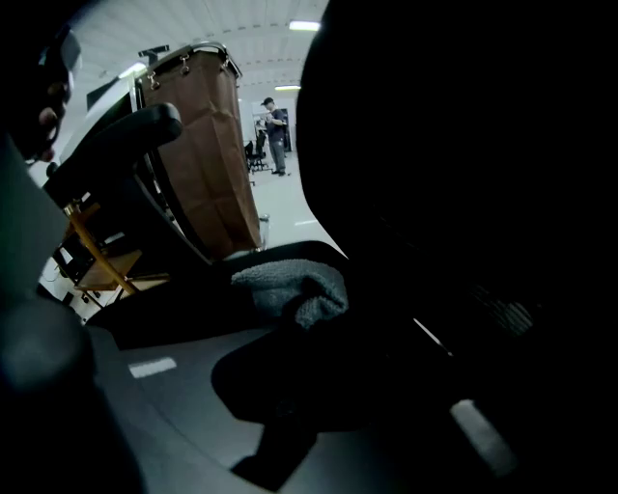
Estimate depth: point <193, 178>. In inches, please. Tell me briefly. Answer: The camera is separated from point <193, 178> by 17.5 in.
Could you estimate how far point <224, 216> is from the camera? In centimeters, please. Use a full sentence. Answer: The estimated depth of point <224, 216> from the camera is 58.7 cm.
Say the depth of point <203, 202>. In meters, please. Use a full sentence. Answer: The estimated depth of point <203, 202> from the camera is 0.512 m.
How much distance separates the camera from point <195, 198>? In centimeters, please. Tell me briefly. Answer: Point <195, 198> sits 48.5 cm from the camera.
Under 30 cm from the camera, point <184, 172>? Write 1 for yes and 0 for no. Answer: 0
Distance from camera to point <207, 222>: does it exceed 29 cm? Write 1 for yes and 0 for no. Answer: 1
